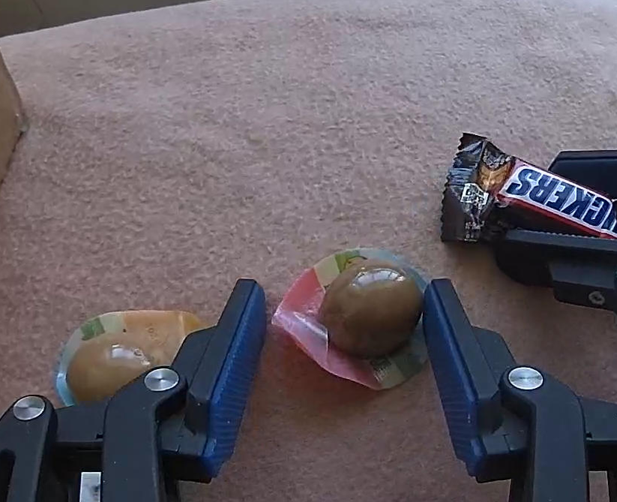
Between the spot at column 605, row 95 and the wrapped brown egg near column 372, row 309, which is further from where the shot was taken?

spot at column 605, row 95

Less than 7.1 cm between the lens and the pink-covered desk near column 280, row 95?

No.

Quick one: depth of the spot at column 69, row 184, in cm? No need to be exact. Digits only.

14

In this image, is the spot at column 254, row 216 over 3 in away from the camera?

Yes.

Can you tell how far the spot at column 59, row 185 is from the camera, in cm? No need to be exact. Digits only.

14

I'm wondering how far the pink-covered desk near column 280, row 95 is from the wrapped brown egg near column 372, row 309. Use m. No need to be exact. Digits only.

0.09

